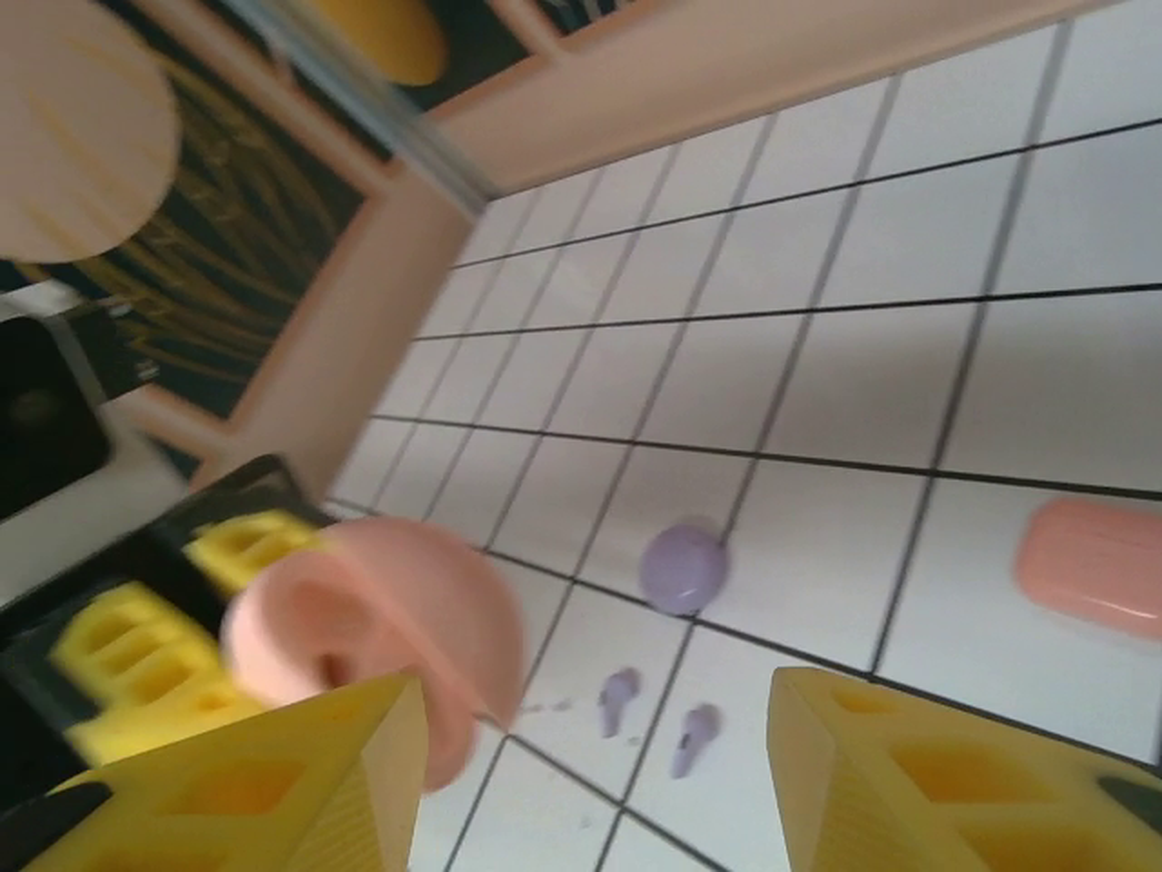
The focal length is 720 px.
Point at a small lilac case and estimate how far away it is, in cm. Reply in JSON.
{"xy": [683, 567], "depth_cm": 38.2}
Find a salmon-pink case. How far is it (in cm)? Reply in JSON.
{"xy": [1090, 564], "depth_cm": 26.0}
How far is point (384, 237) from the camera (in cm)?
85.4
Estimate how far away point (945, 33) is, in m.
0.48
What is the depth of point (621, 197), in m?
0.66
